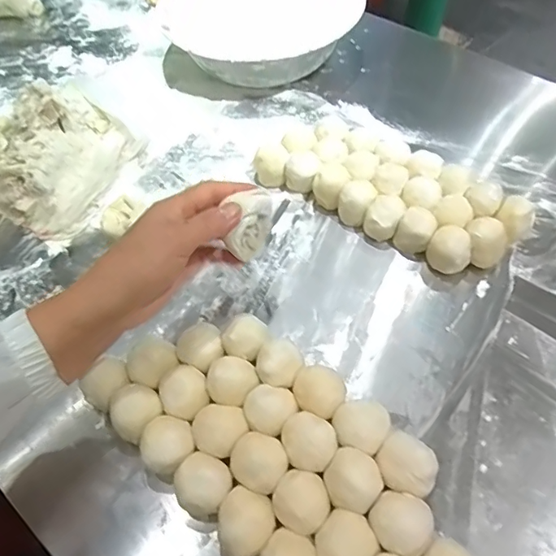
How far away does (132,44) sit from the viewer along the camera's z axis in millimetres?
790

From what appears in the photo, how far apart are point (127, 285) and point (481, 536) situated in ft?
1.071

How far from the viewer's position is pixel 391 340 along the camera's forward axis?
1.550 feet

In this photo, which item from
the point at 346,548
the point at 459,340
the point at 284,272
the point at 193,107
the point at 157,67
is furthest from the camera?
the point at 157,67

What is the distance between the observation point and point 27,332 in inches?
12.99

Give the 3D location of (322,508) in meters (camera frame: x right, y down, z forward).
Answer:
(0.032, 0.167, 0.359)

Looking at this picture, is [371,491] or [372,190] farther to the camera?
[372,190]

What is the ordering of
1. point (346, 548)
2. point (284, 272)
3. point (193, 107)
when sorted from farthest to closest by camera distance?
point (193, 107) > point (284, 272) > point (346, 548)

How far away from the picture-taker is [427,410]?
1.428 feet

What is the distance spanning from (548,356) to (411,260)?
0.157 metres

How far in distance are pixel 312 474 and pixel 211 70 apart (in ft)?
1.760

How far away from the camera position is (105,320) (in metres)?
0.358

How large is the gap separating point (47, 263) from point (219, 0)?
496mm

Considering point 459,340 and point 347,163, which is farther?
point 347,163

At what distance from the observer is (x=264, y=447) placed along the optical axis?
380 millimetres

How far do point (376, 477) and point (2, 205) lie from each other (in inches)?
20.17

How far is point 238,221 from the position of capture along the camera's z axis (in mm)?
389

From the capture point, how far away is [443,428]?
1.397ft

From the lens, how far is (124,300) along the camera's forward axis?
1.169 feet

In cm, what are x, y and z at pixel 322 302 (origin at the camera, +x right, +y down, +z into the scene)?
(4.5, 2.5, 50.1)

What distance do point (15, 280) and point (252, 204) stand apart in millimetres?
307

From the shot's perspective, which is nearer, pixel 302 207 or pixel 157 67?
pixel 302 207

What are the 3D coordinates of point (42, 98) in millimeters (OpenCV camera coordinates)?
(-267, -204, 562)
